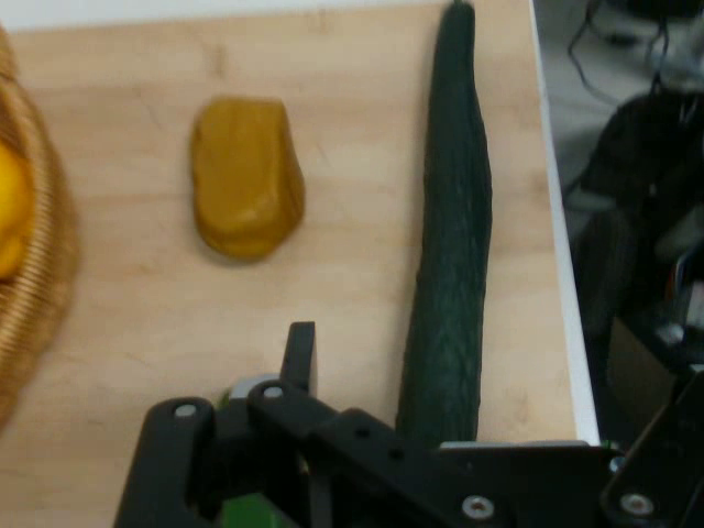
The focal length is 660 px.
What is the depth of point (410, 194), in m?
0.369
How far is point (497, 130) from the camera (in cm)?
37.5
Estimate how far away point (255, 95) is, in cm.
39.6
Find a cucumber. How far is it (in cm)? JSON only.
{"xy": [438, 406], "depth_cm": 28.6}
